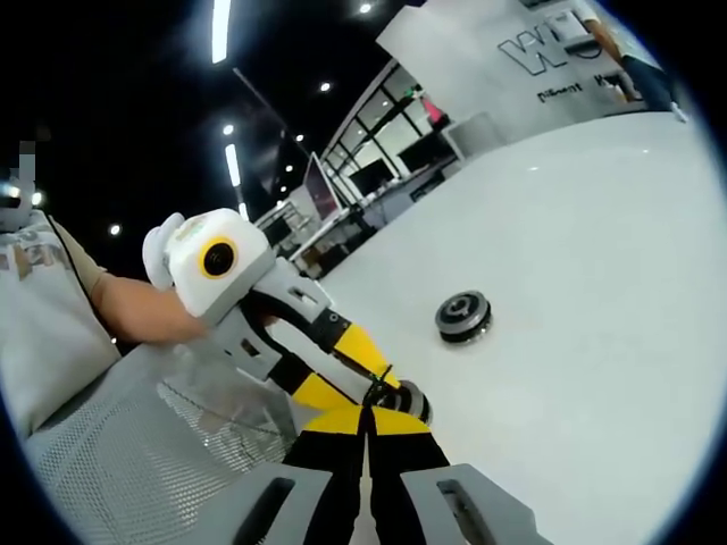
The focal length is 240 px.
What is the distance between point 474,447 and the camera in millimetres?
94

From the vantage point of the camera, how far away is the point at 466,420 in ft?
0.37

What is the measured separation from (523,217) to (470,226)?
9.2 cm

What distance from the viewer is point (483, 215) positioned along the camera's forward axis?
1.107 ft

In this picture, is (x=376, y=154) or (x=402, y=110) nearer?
(x=402, y=110)

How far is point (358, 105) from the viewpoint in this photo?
2909mm

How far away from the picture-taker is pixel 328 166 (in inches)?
184.51

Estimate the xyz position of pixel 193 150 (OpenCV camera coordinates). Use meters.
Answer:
(-2.007, -1.603, 1.905)

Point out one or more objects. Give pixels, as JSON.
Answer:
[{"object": "white wall", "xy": [454, 45]}]

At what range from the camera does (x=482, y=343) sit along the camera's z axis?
0.15 metres

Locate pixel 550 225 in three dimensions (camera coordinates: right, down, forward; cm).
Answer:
(20.0, -6.8, 19.9)

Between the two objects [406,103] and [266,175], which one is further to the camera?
[406,103]

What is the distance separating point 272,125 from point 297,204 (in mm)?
4439

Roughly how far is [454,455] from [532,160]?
2.056 feet

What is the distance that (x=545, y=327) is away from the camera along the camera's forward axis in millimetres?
123

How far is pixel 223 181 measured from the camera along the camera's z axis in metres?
2.90

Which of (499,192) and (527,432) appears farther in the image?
(499,192)

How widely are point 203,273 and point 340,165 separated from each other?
509.0cm
